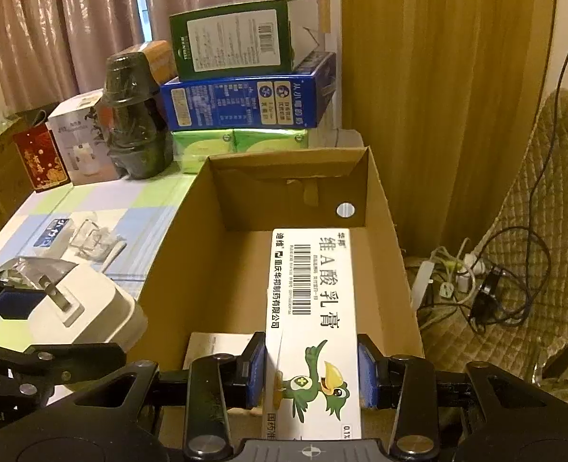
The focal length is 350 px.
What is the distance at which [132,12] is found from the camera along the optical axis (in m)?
1.293

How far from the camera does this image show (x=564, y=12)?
489 mm

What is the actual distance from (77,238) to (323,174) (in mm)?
411

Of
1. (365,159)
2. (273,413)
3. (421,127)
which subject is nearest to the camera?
(273,413)

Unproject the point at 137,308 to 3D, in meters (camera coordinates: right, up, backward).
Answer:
(-0.078, -0.039, -0.174)

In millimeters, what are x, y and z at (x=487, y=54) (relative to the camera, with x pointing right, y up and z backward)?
(441, 406, -631)

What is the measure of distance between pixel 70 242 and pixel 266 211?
369mm

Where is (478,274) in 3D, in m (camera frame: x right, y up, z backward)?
(0.471, -0.100, -0.767)

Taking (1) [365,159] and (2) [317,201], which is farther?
(2) [317,201]

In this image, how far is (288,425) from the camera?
0.111 metres

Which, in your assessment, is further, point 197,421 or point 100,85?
point 100,85

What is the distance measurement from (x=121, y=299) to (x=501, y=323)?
31.89 inches

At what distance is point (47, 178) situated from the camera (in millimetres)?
709

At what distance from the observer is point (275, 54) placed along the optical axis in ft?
1.663

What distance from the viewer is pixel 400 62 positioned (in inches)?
26.48

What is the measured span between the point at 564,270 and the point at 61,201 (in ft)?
3.459

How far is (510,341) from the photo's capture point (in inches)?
26.15

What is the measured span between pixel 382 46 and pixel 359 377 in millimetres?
717

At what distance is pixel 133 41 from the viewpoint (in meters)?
1.396

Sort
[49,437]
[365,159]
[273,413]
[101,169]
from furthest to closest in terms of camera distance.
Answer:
[101,169], [365,159], [273,413], [49,437]

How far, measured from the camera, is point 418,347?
208 mm

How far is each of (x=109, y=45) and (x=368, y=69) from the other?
1361mm

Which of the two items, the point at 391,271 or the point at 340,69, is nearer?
the point at 391,271
